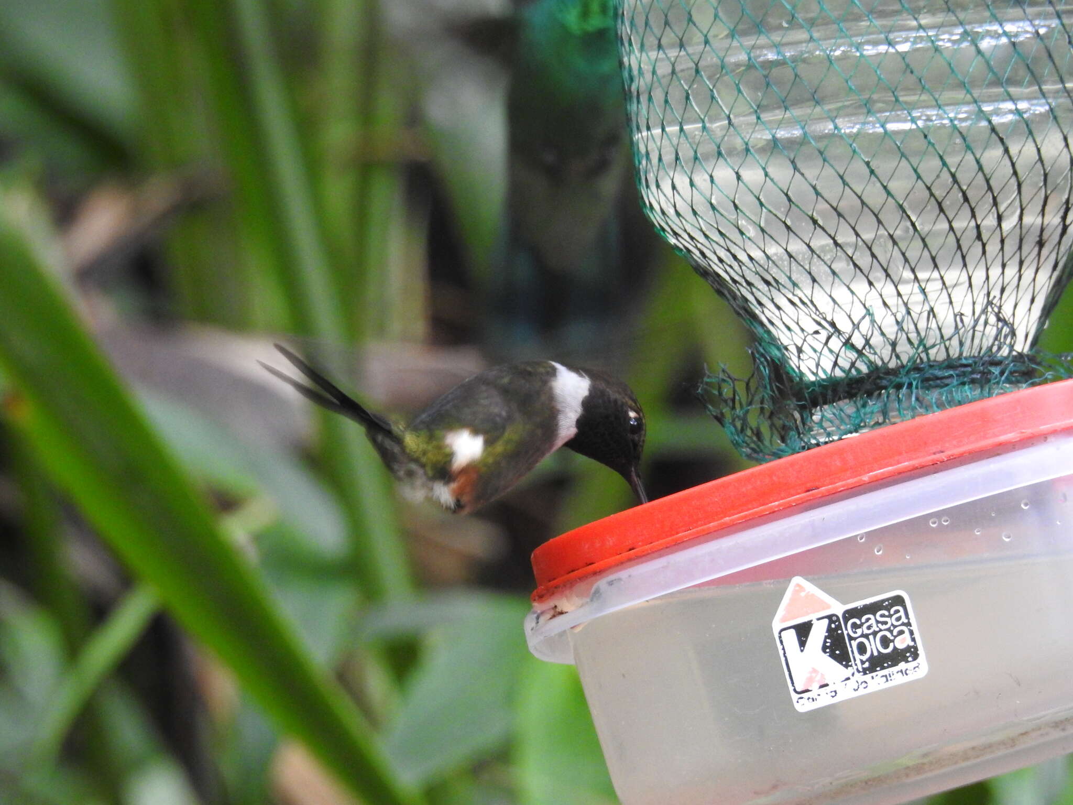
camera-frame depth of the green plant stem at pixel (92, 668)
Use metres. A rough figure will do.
Somewhere near 0.51 m.

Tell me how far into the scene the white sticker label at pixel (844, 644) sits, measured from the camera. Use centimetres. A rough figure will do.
About 25 cm from the camera.

